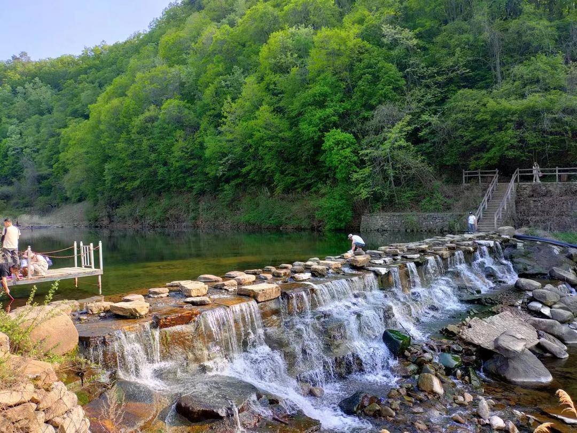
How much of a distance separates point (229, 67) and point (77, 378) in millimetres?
45745

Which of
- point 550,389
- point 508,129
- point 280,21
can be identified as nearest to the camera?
point 550,389

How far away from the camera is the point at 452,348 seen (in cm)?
842

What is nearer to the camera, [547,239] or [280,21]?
[547,239]

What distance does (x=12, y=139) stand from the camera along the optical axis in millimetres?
69938

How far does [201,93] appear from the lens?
46.7 meters

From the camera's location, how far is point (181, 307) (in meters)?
7.91

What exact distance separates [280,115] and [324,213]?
10291mm

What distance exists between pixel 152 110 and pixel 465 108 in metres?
35.5

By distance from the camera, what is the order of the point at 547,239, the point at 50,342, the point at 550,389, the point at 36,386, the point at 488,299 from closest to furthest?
1. the point at 36,386
2. the point at 50,342
3. the point at 550,389
4. the point at 488,299
5. the point at 547,239

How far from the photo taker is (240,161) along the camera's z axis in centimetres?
3838

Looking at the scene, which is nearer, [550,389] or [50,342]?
[50,342]

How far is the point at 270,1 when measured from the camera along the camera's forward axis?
47844mm

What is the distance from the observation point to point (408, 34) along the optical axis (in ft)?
96.8

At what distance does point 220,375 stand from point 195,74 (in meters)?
47.7

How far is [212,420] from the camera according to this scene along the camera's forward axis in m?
5.30

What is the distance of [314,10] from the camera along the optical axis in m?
40.5

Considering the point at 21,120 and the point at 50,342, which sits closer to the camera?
the point at 50,342

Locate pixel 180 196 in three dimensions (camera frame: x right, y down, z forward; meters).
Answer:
(-12.05, -2.24, 45.53)

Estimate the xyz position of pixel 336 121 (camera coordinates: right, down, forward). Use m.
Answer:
(3.50, -6.95, 29.78)

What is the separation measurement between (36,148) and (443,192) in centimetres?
6948

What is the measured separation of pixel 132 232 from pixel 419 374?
35.2 m

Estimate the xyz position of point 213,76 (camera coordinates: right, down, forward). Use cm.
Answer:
(-843, -1587, 4600)
